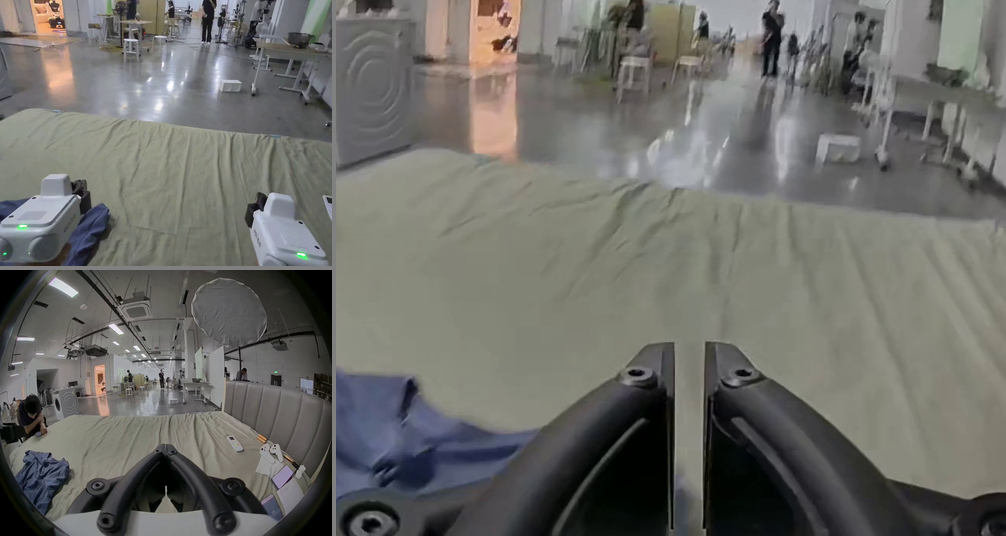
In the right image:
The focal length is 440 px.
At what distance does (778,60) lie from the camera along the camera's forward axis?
20.595 ft

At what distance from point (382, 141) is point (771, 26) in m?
5.894

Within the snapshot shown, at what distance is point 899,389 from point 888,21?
6.208m

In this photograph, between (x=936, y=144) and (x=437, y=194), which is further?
(x=936, y=144)

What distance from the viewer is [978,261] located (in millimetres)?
744

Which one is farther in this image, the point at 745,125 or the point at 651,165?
the point at 745,125

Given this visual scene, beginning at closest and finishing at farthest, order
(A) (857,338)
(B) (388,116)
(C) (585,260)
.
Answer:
1. (A) (857,338)
2. (C) (585,260)
3. (B) (388,116)

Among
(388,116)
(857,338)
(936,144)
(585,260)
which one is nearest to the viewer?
(857,338)

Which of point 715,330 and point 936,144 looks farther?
point 936,144

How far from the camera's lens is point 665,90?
524.8 centimetres

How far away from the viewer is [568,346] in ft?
1.654

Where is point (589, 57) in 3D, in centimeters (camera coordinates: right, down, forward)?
(-124.1, -301.7, 582.0)

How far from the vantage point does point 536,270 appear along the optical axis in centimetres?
63.4

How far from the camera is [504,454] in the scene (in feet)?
1.195

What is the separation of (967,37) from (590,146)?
339.4 centimetres

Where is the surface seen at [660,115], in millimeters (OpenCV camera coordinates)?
(-106, -1456, 4021)

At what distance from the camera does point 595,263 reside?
672 mm

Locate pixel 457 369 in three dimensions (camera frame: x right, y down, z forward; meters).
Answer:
(-0.229, 0.120, 0.444)

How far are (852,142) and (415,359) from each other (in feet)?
10.655

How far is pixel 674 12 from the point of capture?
19.187 feet

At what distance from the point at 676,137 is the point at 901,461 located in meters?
3.249

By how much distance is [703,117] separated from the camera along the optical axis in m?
4.102

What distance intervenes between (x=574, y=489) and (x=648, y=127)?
12.158 feet
